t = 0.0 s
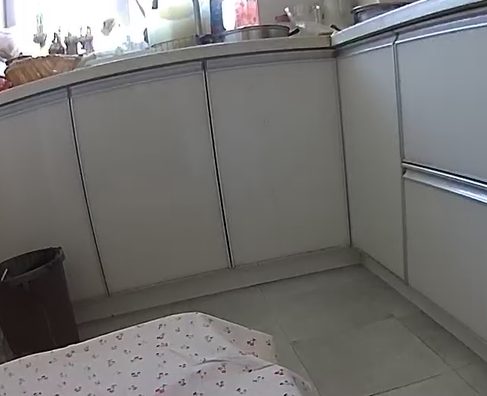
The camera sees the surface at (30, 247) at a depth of 1.331 metres.
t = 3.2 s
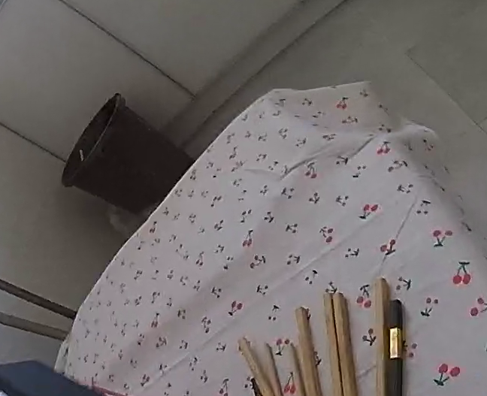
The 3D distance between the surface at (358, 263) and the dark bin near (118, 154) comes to 0.836 metres.
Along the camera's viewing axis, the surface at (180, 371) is 0.434 metres out.
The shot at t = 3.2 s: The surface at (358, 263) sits 0.339 metres from the camera.
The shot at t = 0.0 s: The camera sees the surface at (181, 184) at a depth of 1.383 metres.
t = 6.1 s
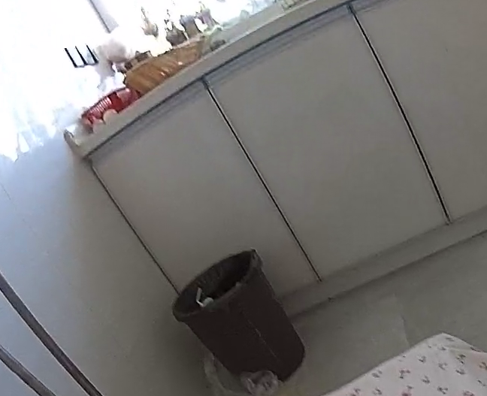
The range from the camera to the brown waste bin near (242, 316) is 1.048 metres.
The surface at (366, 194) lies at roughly 1.192 metres from the camera.
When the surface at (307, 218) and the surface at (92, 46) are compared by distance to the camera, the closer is the surface at (307, 218).
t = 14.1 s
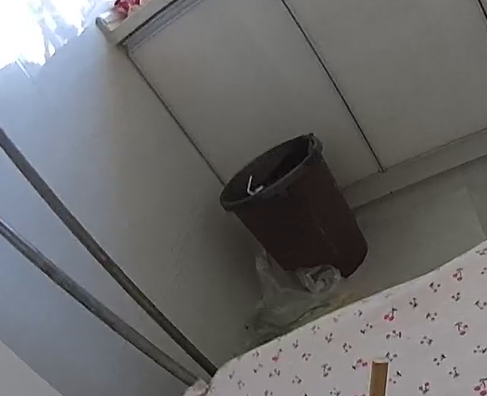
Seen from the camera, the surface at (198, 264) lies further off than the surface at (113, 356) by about 0.337 metres.
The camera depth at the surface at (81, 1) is 1.081 metres.
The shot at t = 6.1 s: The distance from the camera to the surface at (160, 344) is 1.163 metres.
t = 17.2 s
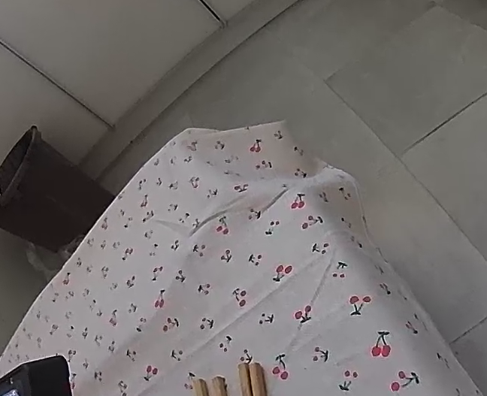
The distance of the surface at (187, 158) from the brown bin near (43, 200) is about 0.631 metres.
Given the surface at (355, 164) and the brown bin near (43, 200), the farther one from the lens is the brown bin near (43, 200).
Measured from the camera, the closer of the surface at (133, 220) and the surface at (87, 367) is the surface at (87, 367).
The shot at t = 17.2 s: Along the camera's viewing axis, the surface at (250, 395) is 0.298 metres out.
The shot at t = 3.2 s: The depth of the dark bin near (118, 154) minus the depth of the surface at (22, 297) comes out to 0.235 metres.
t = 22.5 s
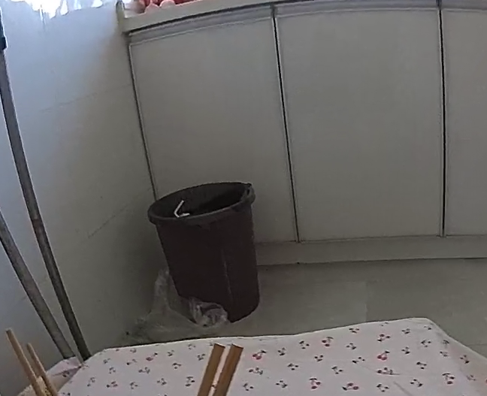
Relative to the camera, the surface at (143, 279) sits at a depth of 1.208 metres.
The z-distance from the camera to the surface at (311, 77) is 1.130 metres.
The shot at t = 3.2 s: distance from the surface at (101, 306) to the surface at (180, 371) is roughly 0.252 metres
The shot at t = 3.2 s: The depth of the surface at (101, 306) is 0.640 metres.
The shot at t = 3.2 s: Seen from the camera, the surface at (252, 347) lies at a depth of 0.375 metres.
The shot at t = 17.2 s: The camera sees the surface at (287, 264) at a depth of 0.351 metres.
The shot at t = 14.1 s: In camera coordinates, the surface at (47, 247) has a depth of 0.703 metres.
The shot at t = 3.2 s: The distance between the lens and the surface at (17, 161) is 1.193 metres.
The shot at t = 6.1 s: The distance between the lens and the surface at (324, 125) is 1.149 metres.
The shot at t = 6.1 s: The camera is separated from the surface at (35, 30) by 1.317 metres.
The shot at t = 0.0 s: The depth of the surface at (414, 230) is 1.056 metres.
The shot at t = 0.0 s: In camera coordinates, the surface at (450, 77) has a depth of 0.821 metres.
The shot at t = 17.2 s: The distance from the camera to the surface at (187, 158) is 0.513 metres.
